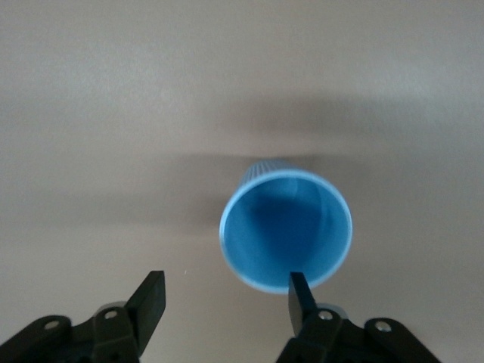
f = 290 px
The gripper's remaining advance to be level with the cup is 0.12 m.
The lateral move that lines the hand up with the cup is 0.05 m to the right.
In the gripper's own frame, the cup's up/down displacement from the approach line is 0.02 m up.
